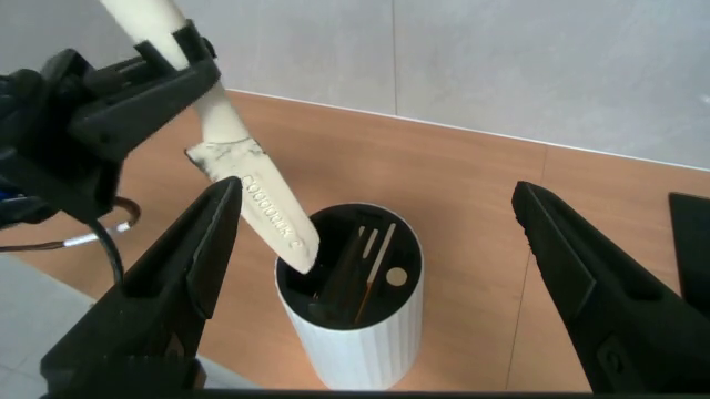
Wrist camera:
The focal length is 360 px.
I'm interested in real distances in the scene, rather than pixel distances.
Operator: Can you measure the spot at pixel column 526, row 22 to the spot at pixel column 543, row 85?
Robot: 121 millimetres.
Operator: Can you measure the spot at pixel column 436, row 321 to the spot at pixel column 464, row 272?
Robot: 97 millimetres.
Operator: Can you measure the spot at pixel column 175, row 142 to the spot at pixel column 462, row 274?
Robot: 765 millimetres.
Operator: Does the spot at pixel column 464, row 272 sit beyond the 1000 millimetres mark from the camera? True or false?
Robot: False.
